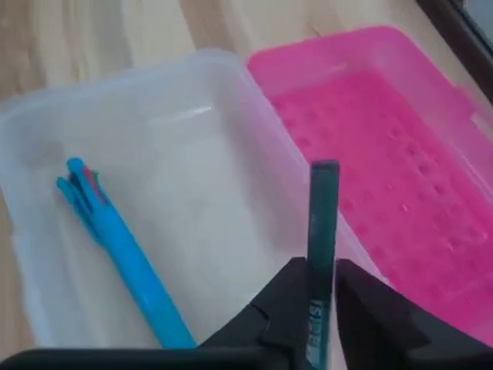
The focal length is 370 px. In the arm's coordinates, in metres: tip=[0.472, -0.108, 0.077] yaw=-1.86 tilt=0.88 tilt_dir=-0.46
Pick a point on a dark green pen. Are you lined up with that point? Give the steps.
Dark green pen: pixel (319, 275)
Spot straight below the gripper: (321, 271)
Offset right in the image ≈ -0.003 m
Offset up in the image ≈ -0.004 m
Image right, in the arm's axes = (cos(yaw), sin(yaw)) = (cos(-1.86), sin(-1.86)) = (-0.285, -0.958)
Image up, in the arm's axes = (-sin(yaw), cos(yaw)) = (0.958, -0.285)
Move = offset right × image right + offset up × image up = -0.003 × (-0.285, -0.958) + (-0.004) × (0.958, -0.285) = (-0.003, 0.004) m
New position = tip + move = (0.472, -0.108) + (-0.003, 0.004) = (0.469, -0.104) m
Distance to move = √((-0.003)² + 0.004²) = 0.005 m
Lined up (within 0.02 m)? 0.005 < 0.02, so yes
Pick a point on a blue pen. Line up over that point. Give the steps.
Blue pen: pixel (120, 254)
Spot straight below the gripper: (321, 271)
Offset right in the image ≈ -0.074 m
Offset up in the image ≈ 0.029 m
Image right, in the arm's axes = (cos(yaw), sin(yaw)) = (cos(-1.86), sin(-1.86)) = (-0.285, -0.958)
Image up, in the arm's axes = (-sin(yaw), cos(yaw)) = (0.958, -0.285)
Move = offset right × image right + offset up × image up = -0.074 × (-0.285, -0.958) + 0.029 × (0.958, -0.285) = (0.049, 0.063) m
New position = tip + move = (0.472, -0.108) + (0.049, 0.063) = (0.521, -0.045) m
Distance to move = √(0.049² + 0.063²) = 0.080 m
Lined up to begin with (within 0.02 m)? 0.080 ≥ 0.02, so no
